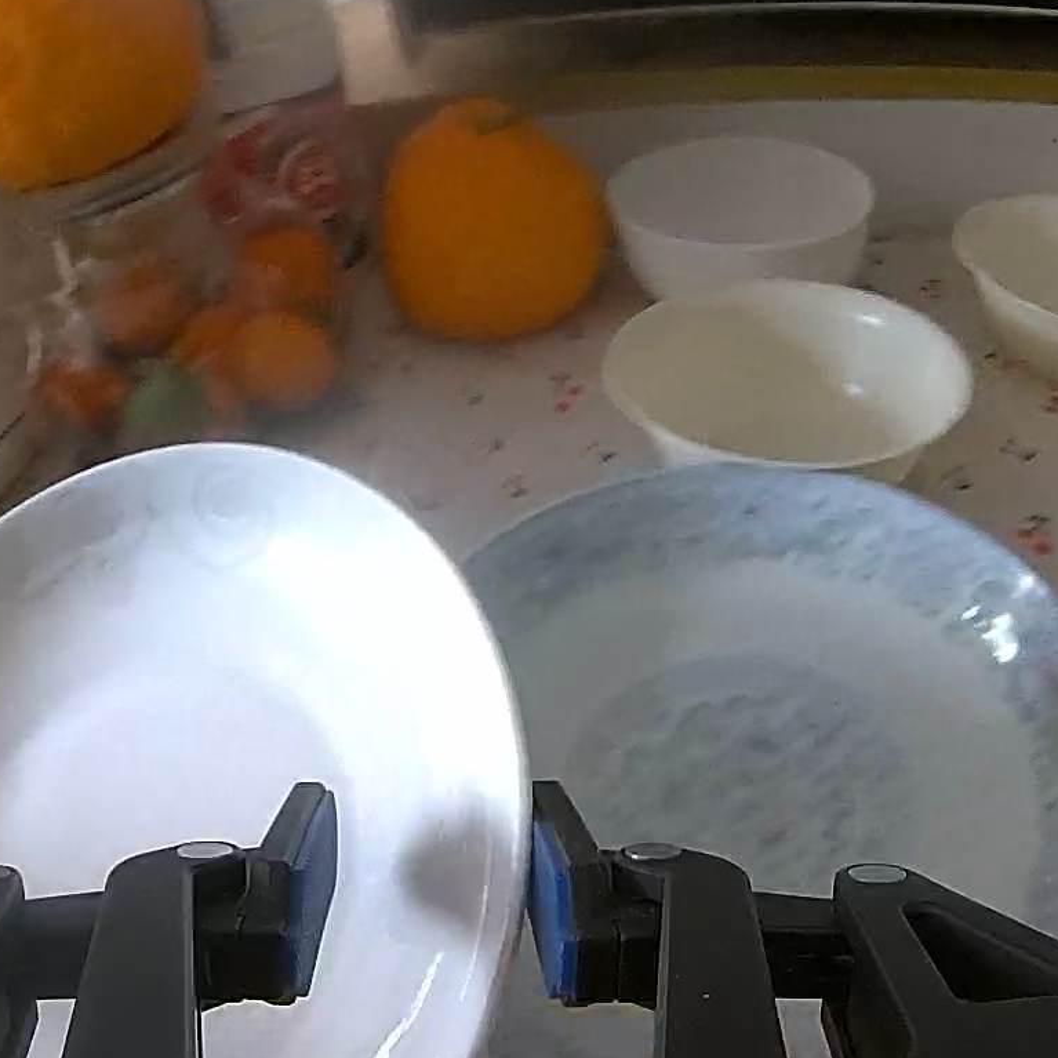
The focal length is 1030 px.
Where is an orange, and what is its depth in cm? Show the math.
Position in the image: (494, 218)
Edges: (382, 220), (606, 220)
Size in the image = 606 − 382 = 224 px
Real size ≈ 9.0 cm
Distance from the camera = focal length × real size / size in the image = 1030 × 9.0 / 224 = 41.4 cm
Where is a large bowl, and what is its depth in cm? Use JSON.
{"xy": [778, 367], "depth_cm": 34.7}
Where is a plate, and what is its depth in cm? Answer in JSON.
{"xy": [181, 636], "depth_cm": 18.6}
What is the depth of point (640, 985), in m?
0.092
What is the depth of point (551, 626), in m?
0.275
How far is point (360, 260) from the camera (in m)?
0.477
